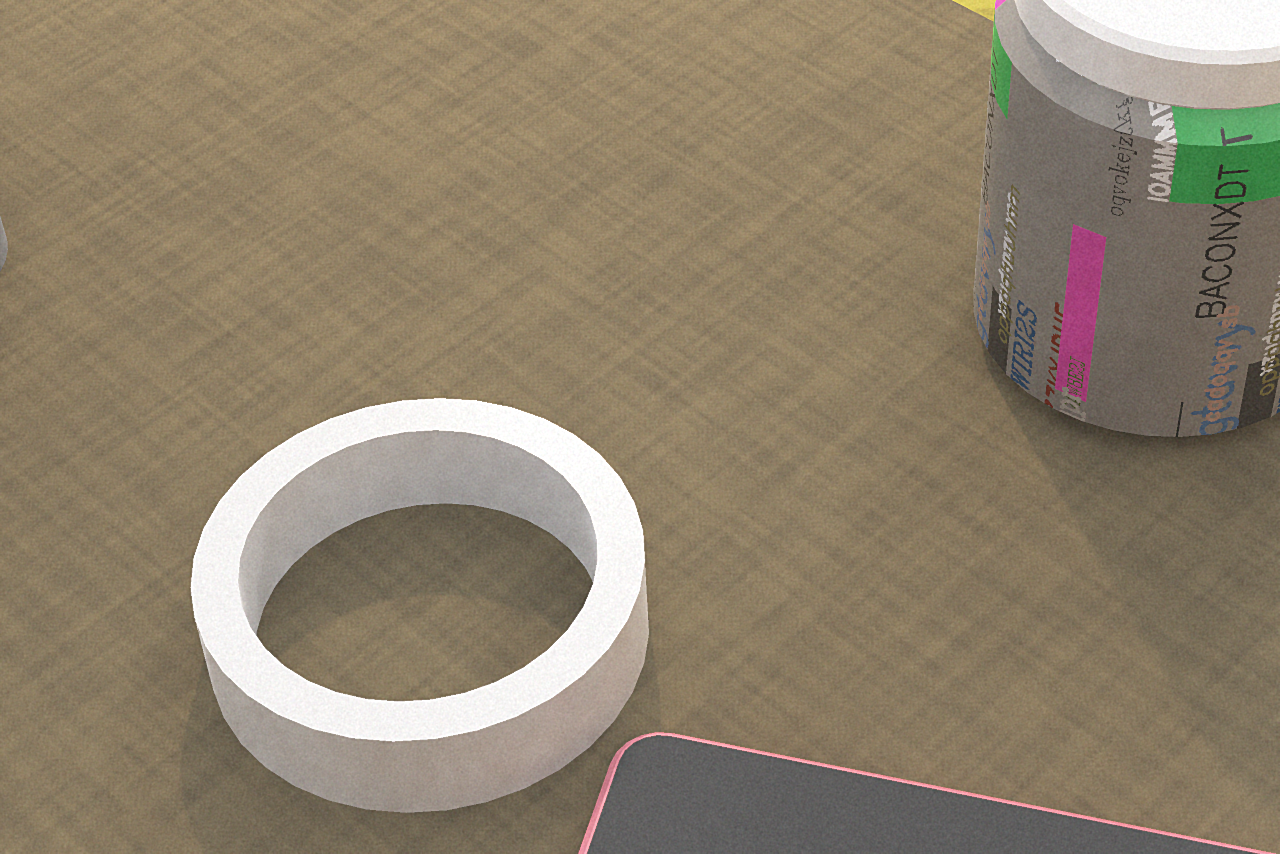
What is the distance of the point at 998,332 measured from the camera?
0.585 metres

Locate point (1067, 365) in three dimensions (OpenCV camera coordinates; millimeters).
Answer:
(97, -14, 568)

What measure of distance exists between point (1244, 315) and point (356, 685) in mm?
208

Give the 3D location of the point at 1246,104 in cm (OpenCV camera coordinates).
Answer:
(12.3, -6.5, 50.9)

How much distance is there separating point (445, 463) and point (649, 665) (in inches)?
2.67

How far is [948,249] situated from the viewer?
2.063ft

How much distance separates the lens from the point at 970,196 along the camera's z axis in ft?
2.108

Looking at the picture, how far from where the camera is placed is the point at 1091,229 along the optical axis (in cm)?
53.8

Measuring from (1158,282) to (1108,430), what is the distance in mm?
53

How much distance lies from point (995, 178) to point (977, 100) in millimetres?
113

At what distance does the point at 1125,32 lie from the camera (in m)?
0.507

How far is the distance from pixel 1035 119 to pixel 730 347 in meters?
0.107

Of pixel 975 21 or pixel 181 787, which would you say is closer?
pixel 181 787

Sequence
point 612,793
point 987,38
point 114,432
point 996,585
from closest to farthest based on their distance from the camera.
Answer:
point 612,793 < point 996,585 < point 114,432 < point 987,38

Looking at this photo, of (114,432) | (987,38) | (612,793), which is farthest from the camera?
(987,38)

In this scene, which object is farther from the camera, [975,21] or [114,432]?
[975,21]

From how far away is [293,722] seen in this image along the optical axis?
1.650 ft

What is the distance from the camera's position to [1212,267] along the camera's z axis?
1.756 feet

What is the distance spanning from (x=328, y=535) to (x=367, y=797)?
0.077 m

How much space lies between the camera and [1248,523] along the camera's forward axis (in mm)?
561

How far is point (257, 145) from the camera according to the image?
0.668 metres

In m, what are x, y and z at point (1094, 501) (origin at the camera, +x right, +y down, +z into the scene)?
(0.102, 0.017, 0.568)
